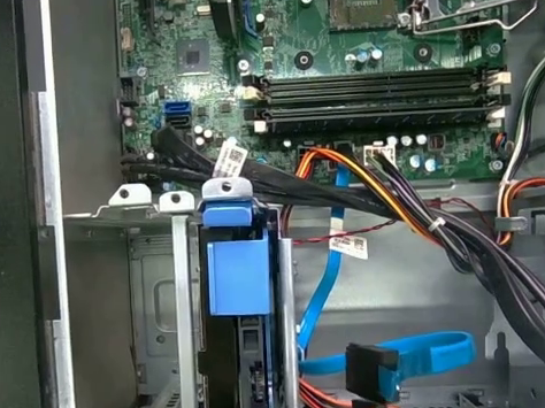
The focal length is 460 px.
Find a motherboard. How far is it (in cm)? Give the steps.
Location: (283, 67)
Endpoints: (121, 78), (498, 78)
Size in the image = 498 - 121 = 377 px
Real size ~ 23.1 cm
Distance from the camera = focal length * real size / size in the image = 460 * 23.1 / 377 = 28.2 cm
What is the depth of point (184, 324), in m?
0.165
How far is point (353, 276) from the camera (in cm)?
31.5
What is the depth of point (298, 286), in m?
0.318
